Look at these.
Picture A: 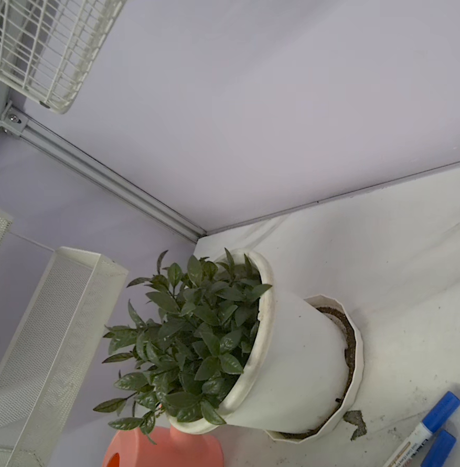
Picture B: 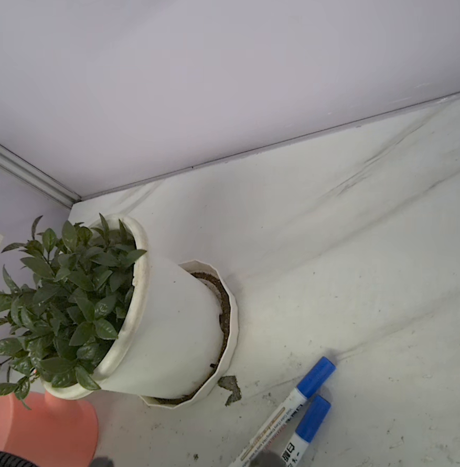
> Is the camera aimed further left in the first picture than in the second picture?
yes
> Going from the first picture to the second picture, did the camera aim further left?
no
